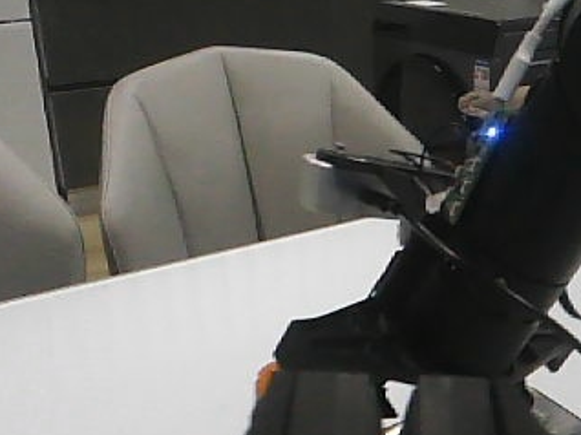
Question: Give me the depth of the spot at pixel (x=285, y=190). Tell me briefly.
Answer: Roughly 131.8 centimeters from the viewpoint.

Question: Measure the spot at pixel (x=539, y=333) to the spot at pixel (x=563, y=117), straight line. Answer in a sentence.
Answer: They're about 11.0 centimeters apart.

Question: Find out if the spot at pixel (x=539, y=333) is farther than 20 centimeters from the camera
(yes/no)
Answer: Yes.

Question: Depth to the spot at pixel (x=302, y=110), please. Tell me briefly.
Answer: Close to 131.3 centimeters.

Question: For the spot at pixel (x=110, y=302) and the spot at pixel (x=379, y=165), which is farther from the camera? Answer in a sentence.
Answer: The spot at pixel (x=110, y=302) is deeper.

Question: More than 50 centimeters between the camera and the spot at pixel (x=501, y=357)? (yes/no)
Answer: No.

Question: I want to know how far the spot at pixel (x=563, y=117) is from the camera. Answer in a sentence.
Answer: I'd say 31.9 centimeters.

